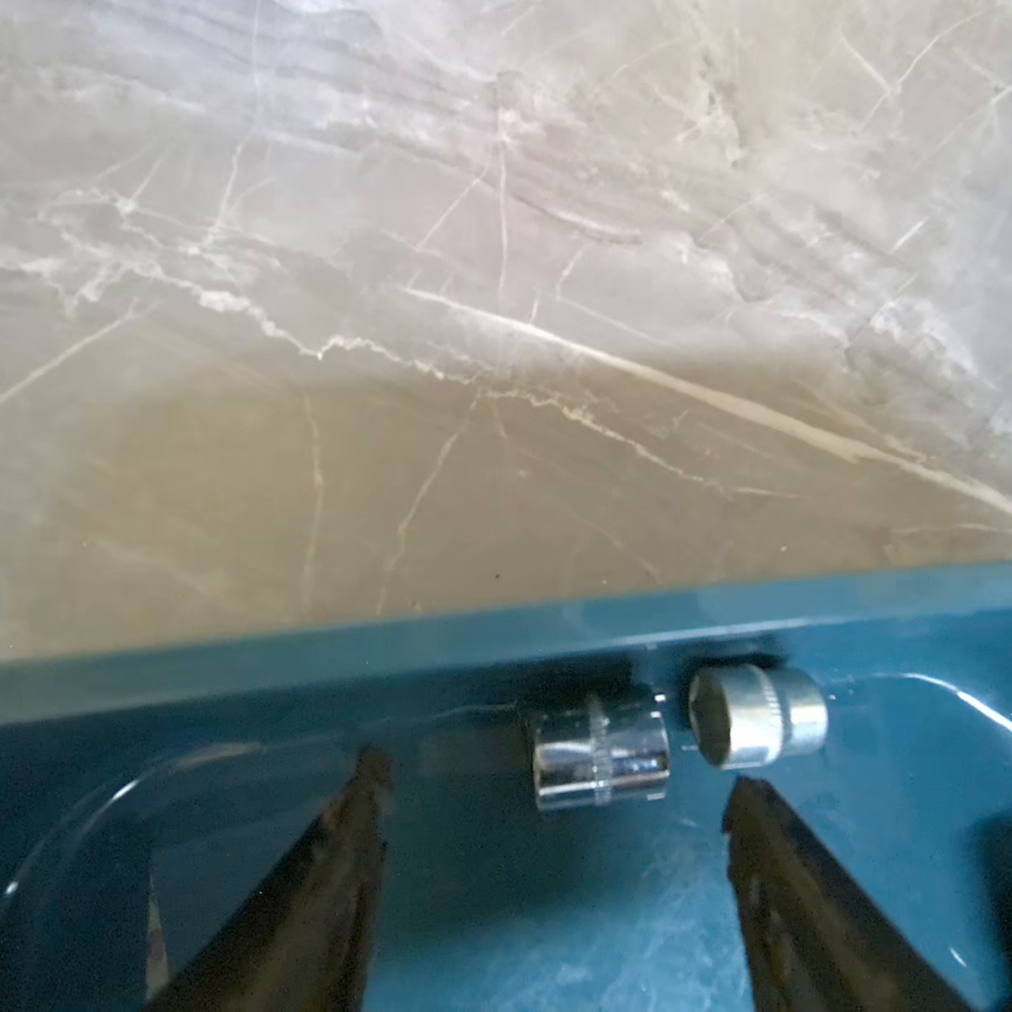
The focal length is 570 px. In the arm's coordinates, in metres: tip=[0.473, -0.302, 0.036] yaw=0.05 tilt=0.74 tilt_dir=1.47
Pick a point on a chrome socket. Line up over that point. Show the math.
Chrome socket: pixel (597, 761)
Going straight down, the gripper lands at: (543, 801)
Error right in the image ≈ 0.010 m
Error up in the image ≈ 0.006 m
Image right, in the arm's axes = (cos(yaw), sin(yaw)) = (cos(0.05), sin(0.05)) = (0.999, 0.050)
Image up, in the arm's axes = (-sin(yaw), cos(yaw)) = (-0.050, 0.999)
Move = error right × image right + error up × image up = 0.010 × (0.999, 0.050) + 0.006 × (-0.050, 0.999) = (0.010, 0.006) m
New position = tip + move = (0.473, -0.302) + (0.010, 0.006) = (0.483, -0.296) m
Length of the move = √(0.010² + 0.006²) = 0.012 m
Lined up before the move (within 0.02 m)? 0.012 < 0.02, so yes
